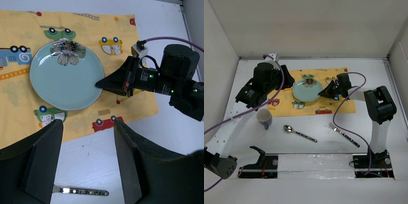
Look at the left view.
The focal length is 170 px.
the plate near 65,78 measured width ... 201 mm
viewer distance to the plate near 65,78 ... 454 mm
